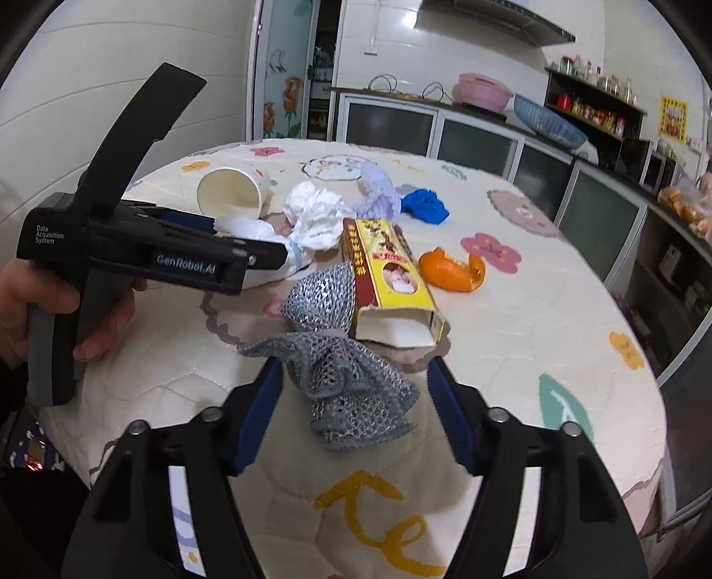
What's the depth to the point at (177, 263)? I'd say 10.6 centimeters.
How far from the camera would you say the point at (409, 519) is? Looks like 9.5 centimeters.
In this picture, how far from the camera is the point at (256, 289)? That's 19.8 centimeters.
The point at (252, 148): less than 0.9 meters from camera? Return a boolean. true
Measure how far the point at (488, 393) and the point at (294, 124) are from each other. About 259.3 centimeters.
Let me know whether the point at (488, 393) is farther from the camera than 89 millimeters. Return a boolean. true
